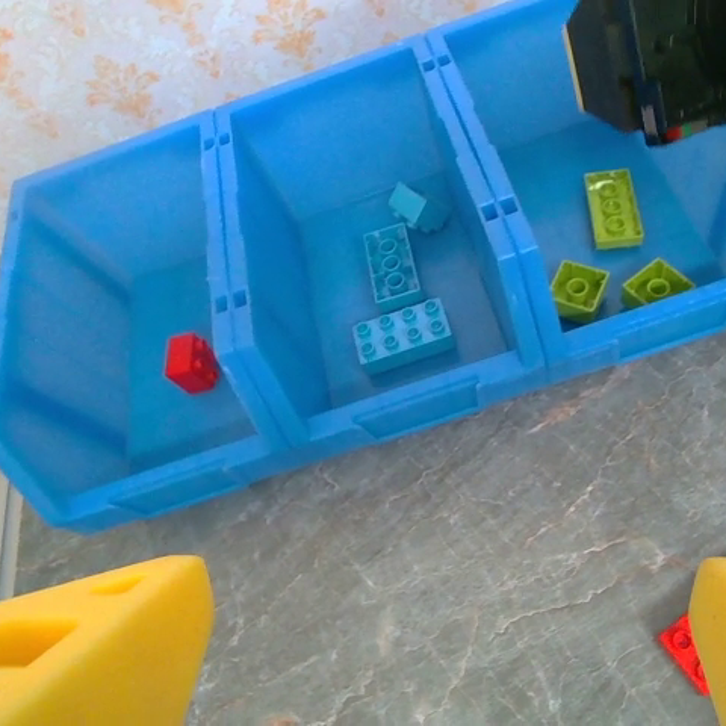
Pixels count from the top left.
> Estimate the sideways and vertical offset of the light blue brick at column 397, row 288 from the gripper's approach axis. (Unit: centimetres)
3.7 left / 5.9 down
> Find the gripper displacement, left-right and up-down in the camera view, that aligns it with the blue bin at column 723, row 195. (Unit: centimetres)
16.7 right / 0.7 up
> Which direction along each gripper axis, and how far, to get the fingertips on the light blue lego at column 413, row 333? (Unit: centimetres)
2.4 left / 8.1 down / 29.4 forward
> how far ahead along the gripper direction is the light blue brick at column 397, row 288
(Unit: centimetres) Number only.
32.1
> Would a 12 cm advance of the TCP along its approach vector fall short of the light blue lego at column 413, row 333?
yes
